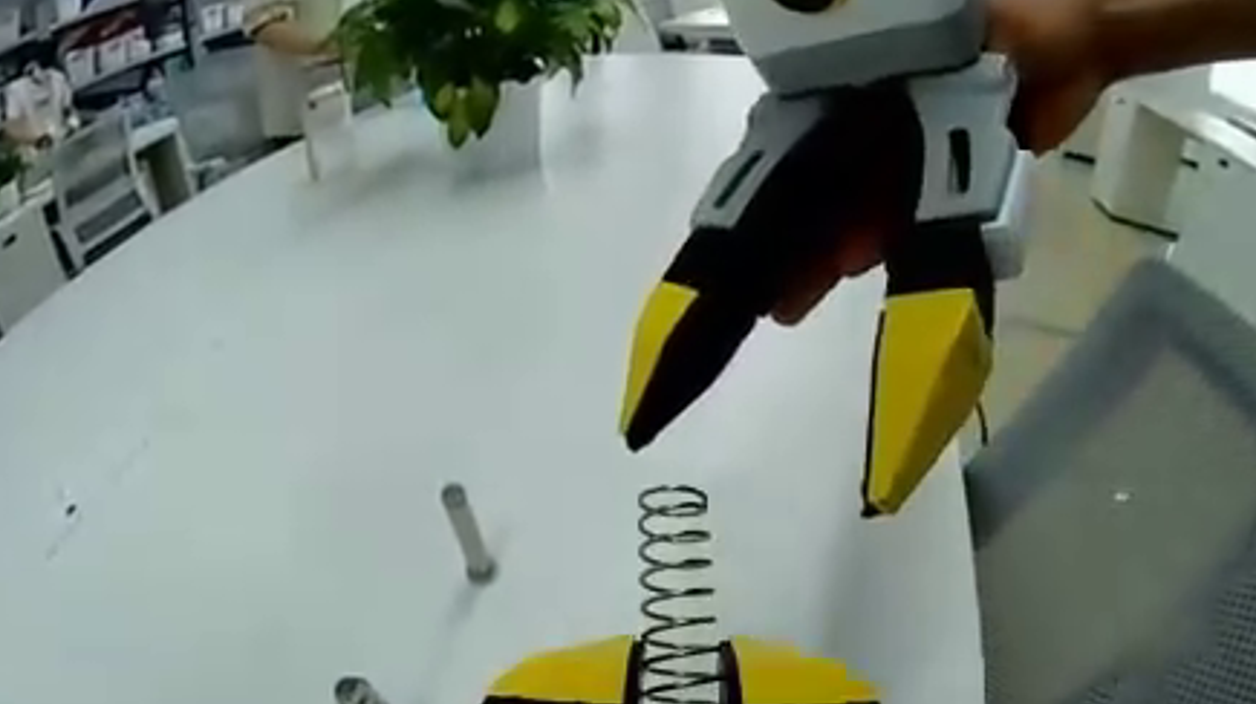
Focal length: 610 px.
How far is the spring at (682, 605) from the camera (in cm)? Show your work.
Real span ≈ 3.6 cm
Endpoints: (639, 605), (717, 605)
Span in pixels = 717 - 639 = 78 px
Depth = focal length · real span / span in pixels = 610 · 3.6 / 78 = 28.2 cm
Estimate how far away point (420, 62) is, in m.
0.60
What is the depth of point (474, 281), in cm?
51.6
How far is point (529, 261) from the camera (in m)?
0.55
